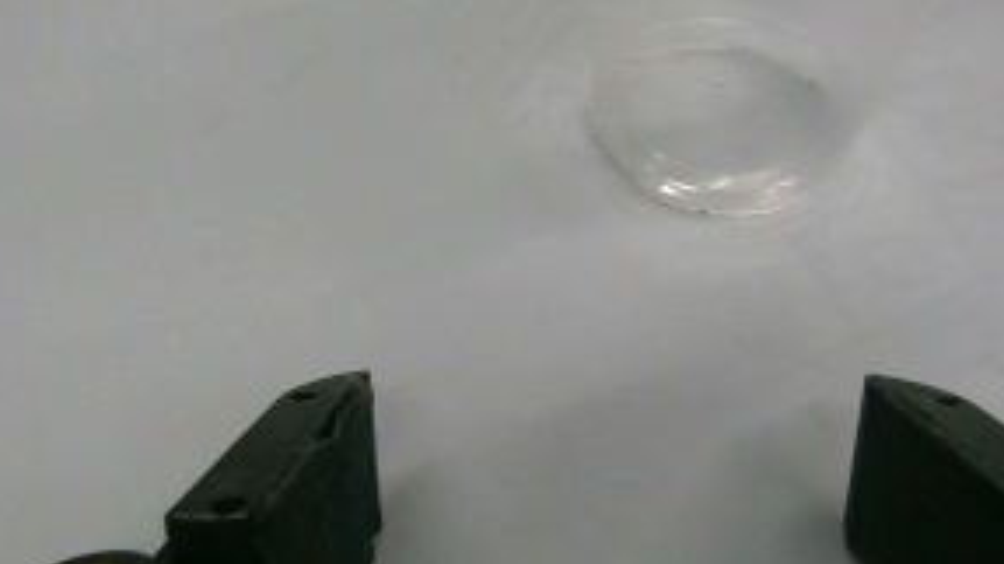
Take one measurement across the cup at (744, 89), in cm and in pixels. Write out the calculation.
Real span: about 5.9 cm
Opposite edges: (592, 89), (879, 89)
Apparent span = 879 - 592 = 287 px
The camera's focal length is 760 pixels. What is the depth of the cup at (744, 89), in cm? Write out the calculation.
Depth = focal length * real span / apparent span = 760 * 5.9 / 287 = 15.6 cm
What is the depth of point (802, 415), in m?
0.117
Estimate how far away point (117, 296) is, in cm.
12.8
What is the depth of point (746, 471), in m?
0.112
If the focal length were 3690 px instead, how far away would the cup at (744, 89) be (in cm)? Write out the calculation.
Depth = focal length * real span / apparent span = 3690 * 5.9 / 287 = 75.9 cm
